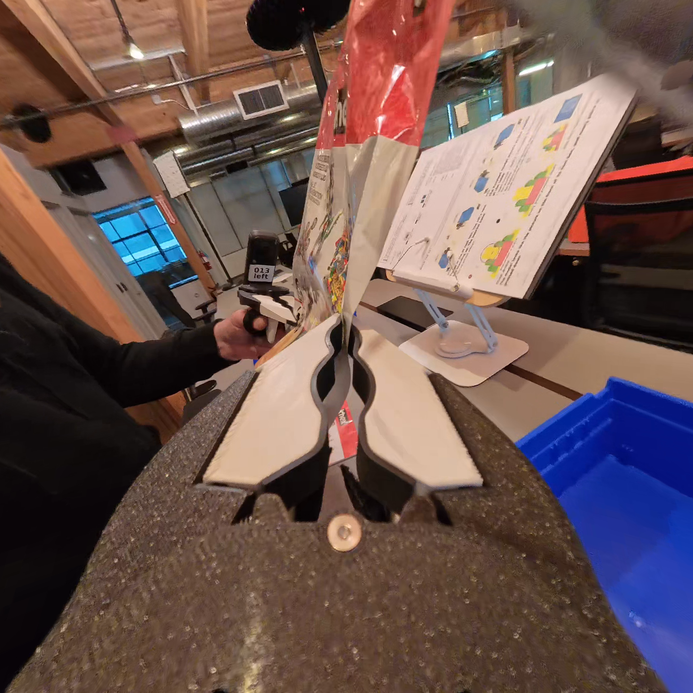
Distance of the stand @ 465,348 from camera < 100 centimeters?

Yes

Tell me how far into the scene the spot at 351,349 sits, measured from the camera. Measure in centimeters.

12.7 centimeters

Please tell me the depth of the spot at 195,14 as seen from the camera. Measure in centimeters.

262.5 centimeters

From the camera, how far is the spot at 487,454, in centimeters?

6.9 centimeters

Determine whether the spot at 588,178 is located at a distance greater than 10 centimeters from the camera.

Yes

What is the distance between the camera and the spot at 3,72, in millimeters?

3006 millimeters

